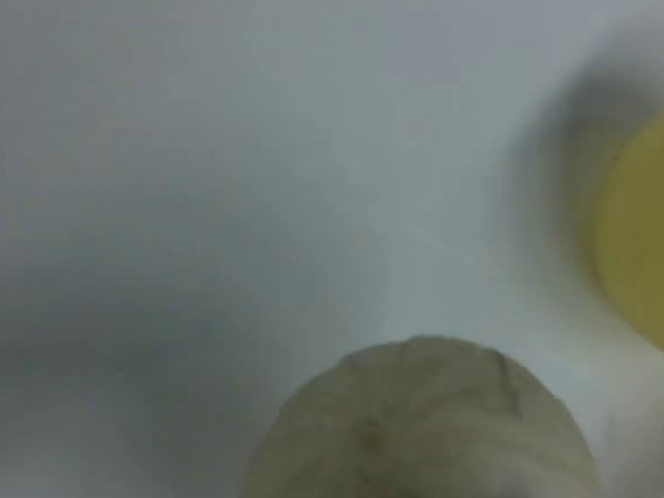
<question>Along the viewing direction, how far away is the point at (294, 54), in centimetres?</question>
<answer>16.8 cm.</answer>
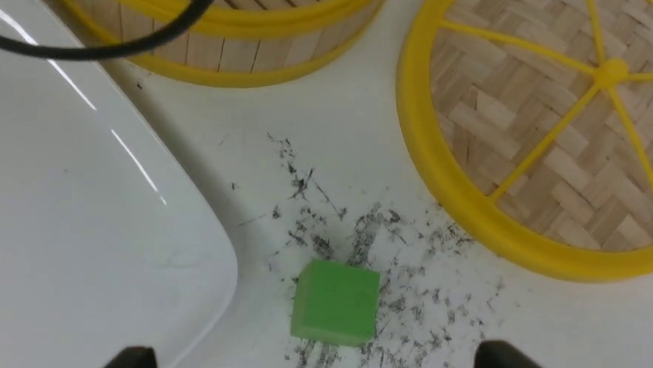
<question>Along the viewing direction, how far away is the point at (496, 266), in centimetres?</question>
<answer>39.1 cm.</answer>
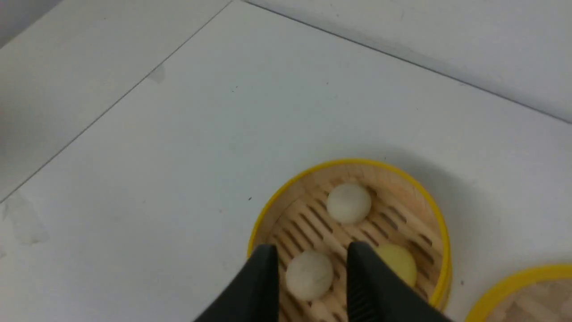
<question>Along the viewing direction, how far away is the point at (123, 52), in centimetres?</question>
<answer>101.1 cm.</answer>
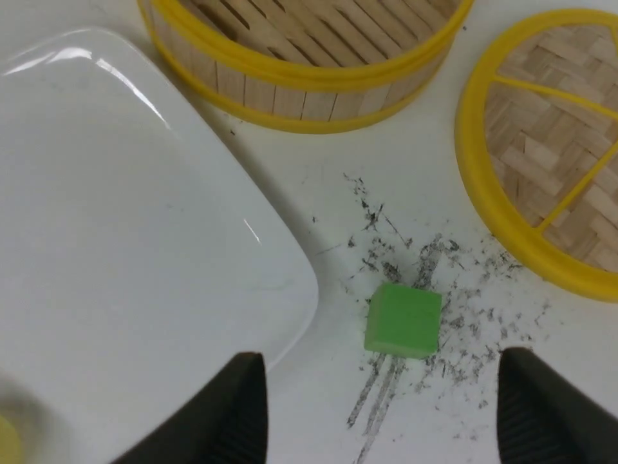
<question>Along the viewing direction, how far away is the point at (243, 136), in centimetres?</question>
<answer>39.1 cm.</answer>
